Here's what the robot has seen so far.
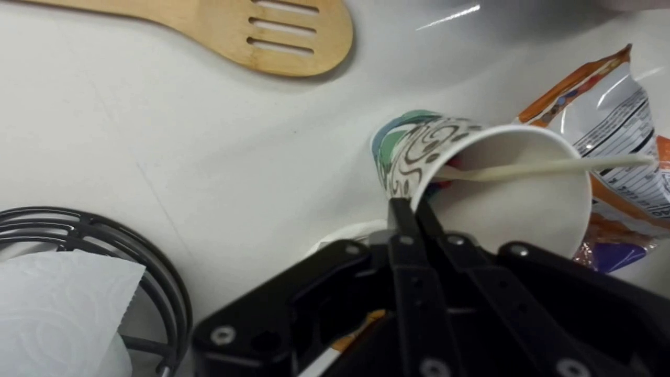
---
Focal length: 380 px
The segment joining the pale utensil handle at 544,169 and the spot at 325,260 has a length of 0.121 metres.
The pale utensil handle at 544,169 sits 0.177 metres from the camera.
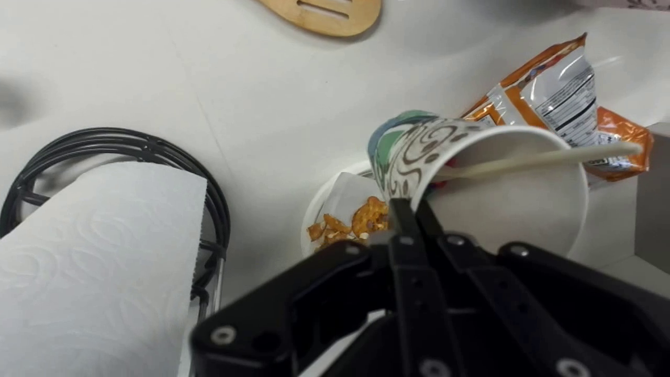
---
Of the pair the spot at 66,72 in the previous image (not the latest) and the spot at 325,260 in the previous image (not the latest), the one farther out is the spot at 66,72 in the previous image (not the latest).
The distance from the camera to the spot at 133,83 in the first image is 0.234 metres.
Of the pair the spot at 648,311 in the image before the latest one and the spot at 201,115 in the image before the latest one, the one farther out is the spot at 201,115 in the image before the latest one.
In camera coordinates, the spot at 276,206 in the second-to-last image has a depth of 0.270 metres.
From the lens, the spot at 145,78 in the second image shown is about 0.289 metres away.
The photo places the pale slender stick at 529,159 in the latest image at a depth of 0.172 metres.
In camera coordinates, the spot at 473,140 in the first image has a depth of 0.155 metres.
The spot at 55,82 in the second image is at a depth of 0.278 metres.
